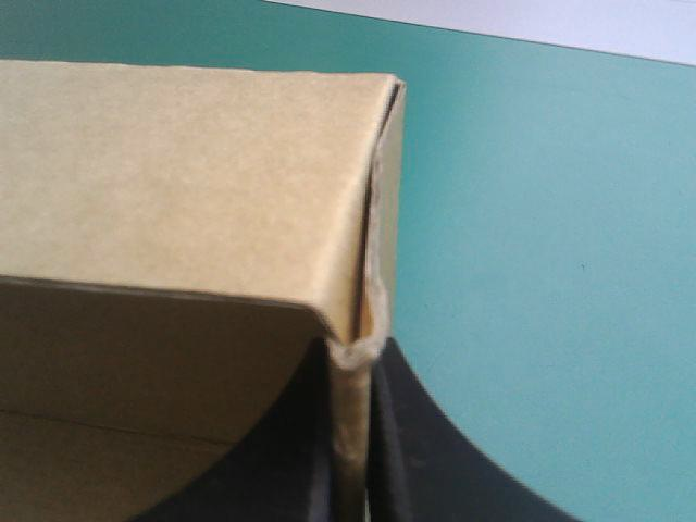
Q1. How much farther than pixel (541, 500) is pixel (411, 340) from the camera?
A1. 22.3 cm

Q2. How much farther than pixel (455, 400) is pixel (559, 202) from the camera?
A2. 7.4 cm

Q3. i need the depth for pixel (578, 245)
A3. 31.8 cm

Q4. From this vantage point, how far off is pixel (447, 346)?
A4. 28.4 cm

Q5. Distance between pixel (578, 245) and pixel (541, 500) please
A5. 27.9 cm

Q6. Pixel (539, 309) is how far from the camera?
A6. 29.4 cm

Q7. If you stretched a string from pixel (447, 346) straight to pixel (539, 309), how long would it be?
A7. 5.6 cm

